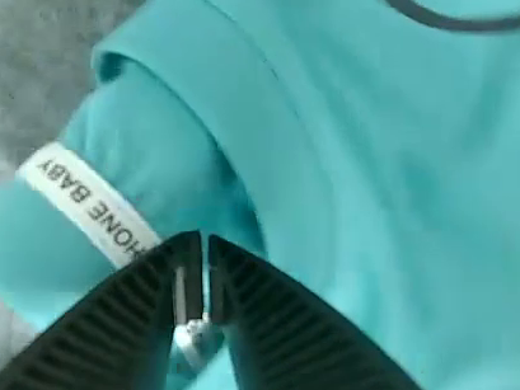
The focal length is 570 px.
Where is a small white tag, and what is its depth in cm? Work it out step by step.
Position in the image: (55, 172)
Opposite edges: (73, 222), (108, 184)
Span in the image = √((108 − 73)² + (222 − 184)²) = 52 px
Real span ≈ 1.2 cm
Distance = focal length × real span ÷ span in the image = 570 × 1.2 ÷ 52 = 13.2 cm
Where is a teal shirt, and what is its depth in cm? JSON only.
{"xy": [397, 32], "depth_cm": 14.7}
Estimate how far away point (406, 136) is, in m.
0.149
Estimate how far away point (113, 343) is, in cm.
9.5
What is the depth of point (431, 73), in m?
0.145
